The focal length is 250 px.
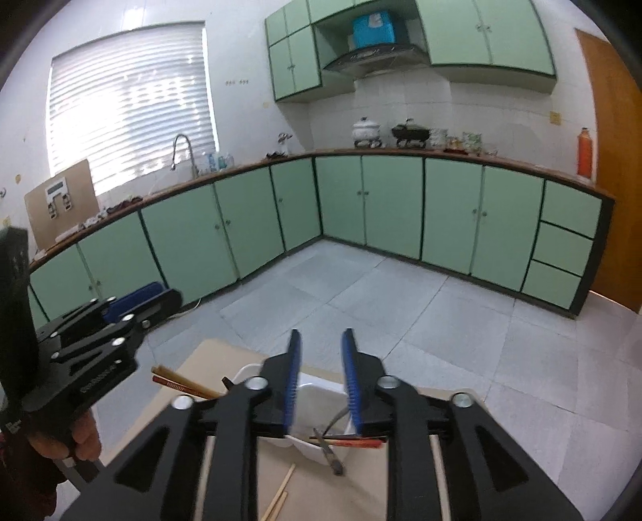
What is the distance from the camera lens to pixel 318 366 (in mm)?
1033

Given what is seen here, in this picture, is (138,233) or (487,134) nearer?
(138,233)

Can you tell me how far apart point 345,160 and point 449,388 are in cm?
157.9

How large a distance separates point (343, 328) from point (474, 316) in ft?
2.378

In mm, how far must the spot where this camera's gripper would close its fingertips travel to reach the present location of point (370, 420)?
63

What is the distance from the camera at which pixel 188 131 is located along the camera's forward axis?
1.531 meters

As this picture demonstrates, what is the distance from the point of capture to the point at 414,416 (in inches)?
2.51

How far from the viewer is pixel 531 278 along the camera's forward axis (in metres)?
1.049

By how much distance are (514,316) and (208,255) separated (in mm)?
1890

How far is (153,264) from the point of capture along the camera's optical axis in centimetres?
122.4

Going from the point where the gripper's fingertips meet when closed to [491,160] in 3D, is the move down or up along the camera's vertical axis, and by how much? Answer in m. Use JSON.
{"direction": "up", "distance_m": 0.626}

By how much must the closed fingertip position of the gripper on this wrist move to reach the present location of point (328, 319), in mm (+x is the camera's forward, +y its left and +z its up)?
(1170, -35, -211)

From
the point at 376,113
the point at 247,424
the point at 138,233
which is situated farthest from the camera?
the point at 376,113

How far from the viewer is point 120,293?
43.32 inches

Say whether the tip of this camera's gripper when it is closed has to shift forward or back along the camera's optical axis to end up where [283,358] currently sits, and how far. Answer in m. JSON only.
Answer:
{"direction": "back", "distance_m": 0.030}

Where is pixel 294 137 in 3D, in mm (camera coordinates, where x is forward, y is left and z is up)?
(2266, 274, 1401)

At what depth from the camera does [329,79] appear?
156.5 cm

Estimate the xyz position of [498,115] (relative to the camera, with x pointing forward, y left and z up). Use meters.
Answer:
(1.121, -1.247, 1.110)

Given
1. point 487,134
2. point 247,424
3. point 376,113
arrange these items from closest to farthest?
point 247,424
point 487,134
point 376,113

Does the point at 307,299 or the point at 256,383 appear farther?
the point at 307,299

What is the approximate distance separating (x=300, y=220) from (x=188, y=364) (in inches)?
65.28

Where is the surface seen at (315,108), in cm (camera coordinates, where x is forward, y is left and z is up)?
(221.1, 6.0, 176.9)

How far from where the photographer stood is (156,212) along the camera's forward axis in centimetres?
114.6

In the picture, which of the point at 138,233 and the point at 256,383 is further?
the point at 138,233

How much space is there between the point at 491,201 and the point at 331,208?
127.2 cm

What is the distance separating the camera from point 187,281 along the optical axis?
1.412 meters
